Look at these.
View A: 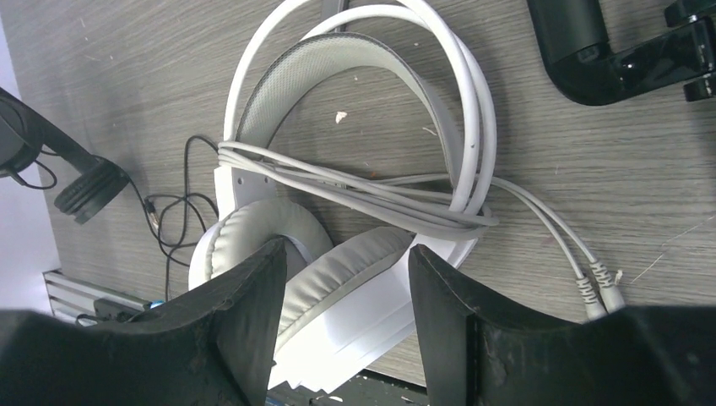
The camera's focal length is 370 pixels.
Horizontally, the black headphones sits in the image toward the left.
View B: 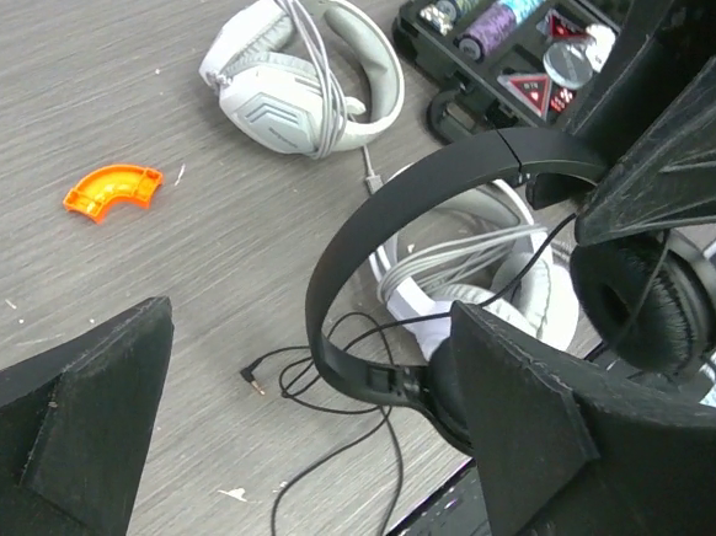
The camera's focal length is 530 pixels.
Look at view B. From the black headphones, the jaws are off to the left as seen in the photo.
